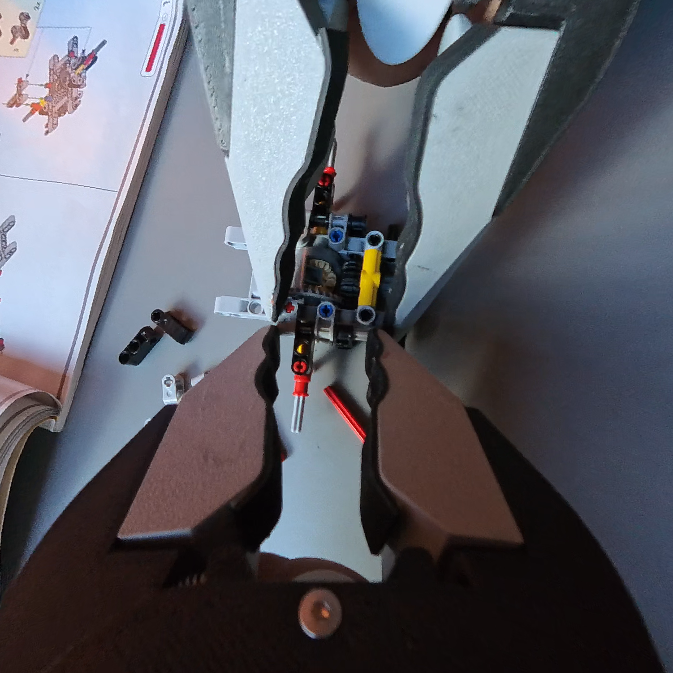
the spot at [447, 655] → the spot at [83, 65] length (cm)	33.4
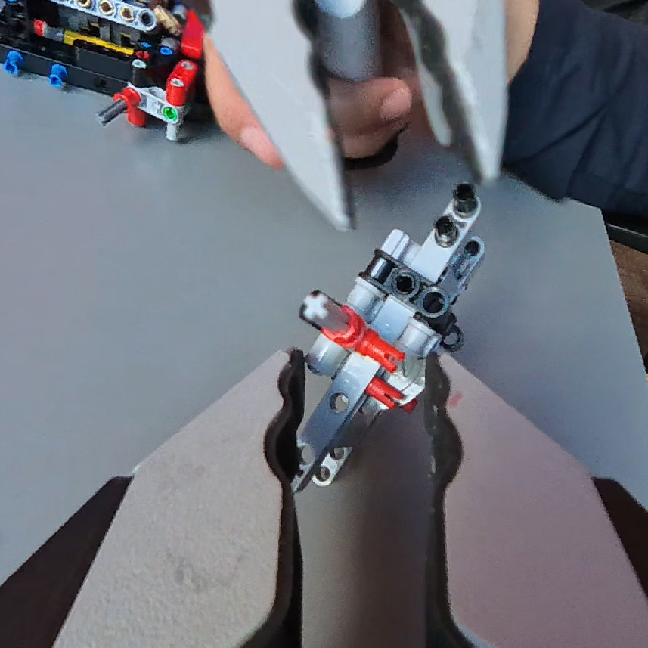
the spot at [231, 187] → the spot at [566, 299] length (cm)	17.1
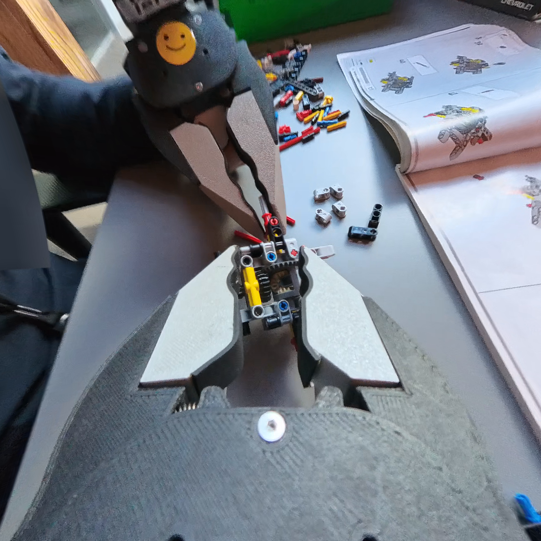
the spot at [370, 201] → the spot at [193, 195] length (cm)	19.3
